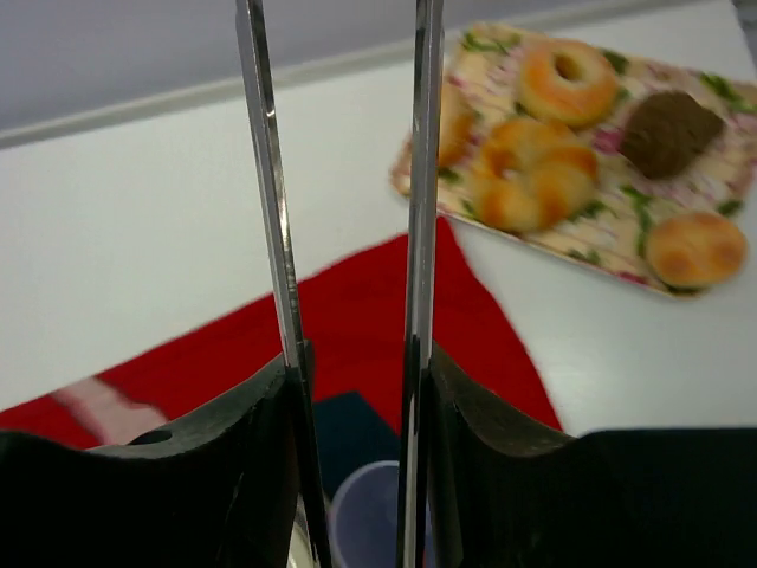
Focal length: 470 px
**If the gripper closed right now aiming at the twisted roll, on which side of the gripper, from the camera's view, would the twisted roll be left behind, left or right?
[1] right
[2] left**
[1] right

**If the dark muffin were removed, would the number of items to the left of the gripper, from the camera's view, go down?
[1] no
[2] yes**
[1] no

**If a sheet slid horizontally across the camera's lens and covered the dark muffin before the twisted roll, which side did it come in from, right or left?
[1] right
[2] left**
[1] right

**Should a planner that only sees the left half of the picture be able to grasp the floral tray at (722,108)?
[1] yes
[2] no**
[2] no

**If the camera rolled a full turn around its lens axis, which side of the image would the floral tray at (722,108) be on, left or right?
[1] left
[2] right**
[2] right

